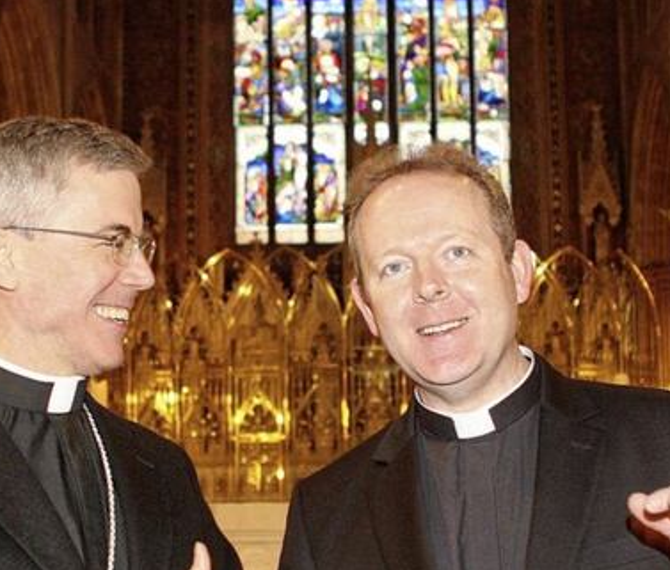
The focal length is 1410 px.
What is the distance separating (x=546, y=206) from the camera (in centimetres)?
2242

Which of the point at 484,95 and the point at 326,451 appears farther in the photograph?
the point at 484,95

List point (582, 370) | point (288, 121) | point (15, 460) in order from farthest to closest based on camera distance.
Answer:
1. point (288, 121)
2. point (582, 370)
3. point (15, 460)

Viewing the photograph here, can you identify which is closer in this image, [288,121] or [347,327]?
[347,327]

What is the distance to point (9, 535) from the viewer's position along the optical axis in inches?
67.0

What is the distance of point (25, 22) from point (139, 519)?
55.8ft

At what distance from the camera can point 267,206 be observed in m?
22.9

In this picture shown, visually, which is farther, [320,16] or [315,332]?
[320,16]

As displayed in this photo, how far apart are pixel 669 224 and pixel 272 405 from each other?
11.5m

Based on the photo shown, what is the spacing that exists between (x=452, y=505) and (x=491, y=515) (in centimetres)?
6

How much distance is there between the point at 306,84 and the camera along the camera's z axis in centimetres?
2341

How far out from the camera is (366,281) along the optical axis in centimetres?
193

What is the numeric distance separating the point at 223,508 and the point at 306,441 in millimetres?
4850

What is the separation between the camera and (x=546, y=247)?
72.8 feet

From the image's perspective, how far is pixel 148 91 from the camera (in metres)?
23.1

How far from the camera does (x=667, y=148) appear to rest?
72.3ft

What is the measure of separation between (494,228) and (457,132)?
21507 millimetres

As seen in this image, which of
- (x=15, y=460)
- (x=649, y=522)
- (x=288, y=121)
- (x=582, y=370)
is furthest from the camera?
(x=288, y=121)

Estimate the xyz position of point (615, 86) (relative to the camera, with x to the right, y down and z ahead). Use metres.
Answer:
(4.51, -3.18, 23.22)

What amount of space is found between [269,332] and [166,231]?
9.70m

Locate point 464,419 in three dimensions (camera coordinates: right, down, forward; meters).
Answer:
(0.18, 0.19, 1.94)

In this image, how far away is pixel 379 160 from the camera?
77.1 inches

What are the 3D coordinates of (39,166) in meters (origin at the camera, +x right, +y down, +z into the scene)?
(-0.39, -0.16, 1.88)
